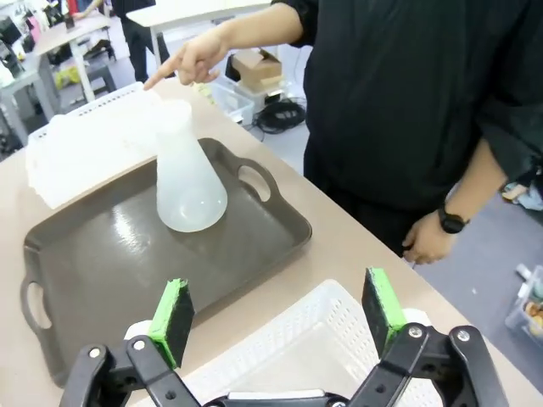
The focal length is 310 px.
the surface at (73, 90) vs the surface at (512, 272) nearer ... surface at (512, 272)
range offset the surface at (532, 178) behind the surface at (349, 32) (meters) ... 1.03
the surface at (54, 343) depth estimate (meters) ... 0.30
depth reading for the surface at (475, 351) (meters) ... 0.07
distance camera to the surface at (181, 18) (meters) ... 1.33
